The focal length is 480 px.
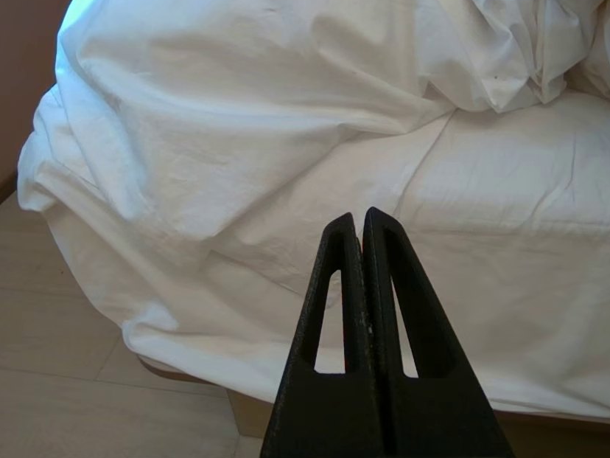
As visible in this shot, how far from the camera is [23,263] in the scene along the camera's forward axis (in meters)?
1.172

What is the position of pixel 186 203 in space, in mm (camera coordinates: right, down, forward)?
(-100, -21, 408)

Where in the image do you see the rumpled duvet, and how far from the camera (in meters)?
[213, 88], 0.407 meters

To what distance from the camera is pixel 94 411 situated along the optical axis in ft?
2.807

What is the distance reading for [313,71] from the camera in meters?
0.387

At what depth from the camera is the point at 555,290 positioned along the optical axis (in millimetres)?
416

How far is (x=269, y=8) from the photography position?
0.374m

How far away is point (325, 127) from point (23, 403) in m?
0.827

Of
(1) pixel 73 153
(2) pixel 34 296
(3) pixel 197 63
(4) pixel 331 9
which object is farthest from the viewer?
(2) pixel 34 296

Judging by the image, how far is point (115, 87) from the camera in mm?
417

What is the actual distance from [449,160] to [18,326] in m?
0.987

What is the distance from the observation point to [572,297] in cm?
41.6

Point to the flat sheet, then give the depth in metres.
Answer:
(582,257), 0.394 metres

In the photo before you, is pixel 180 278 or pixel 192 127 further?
pixel 180 278

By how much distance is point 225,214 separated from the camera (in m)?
0.403

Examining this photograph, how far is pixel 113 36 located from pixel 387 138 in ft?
0.821

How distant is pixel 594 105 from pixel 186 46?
1.181 ft

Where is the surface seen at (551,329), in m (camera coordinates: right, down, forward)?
(0.231, 0.094, 0.441)

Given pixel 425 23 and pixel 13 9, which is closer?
pixel 425 23
